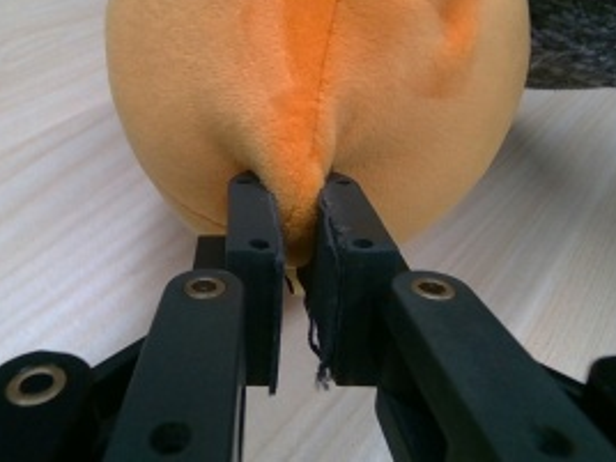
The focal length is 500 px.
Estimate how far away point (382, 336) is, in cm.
7.6
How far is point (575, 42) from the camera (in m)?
0.160
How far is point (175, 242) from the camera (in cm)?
18.0
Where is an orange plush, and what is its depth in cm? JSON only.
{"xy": [318, 31], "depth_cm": 8.7}
